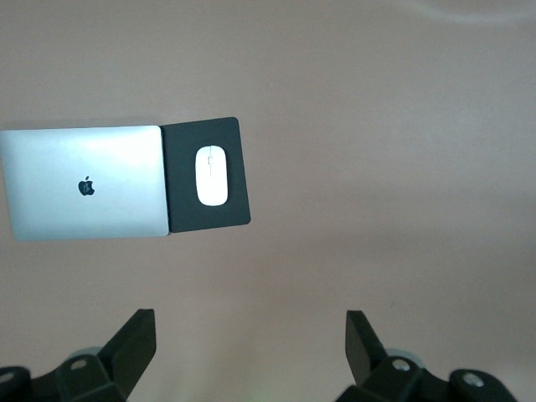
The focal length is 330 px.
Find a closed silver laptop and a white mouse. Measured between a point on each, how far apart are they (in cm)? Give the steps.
Closed silver laptop: pixel (85, 182), depth ≈ 61.2 cm
White mouse: pixel (212, 175), depth ≈ 61.8 cm
Offset in the image plane ≈ 24.2 cm
Depth offset = 61.8 − 61.2 = 0.6 cm
Straight-line distance = √(offset in the image plane² + depth offset²) = √(24.2² + 0.6²) = 24.2 cm
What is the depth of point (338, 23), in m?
0.595
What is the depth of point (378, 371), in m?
0.104
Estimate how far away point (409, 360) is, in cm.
10.7
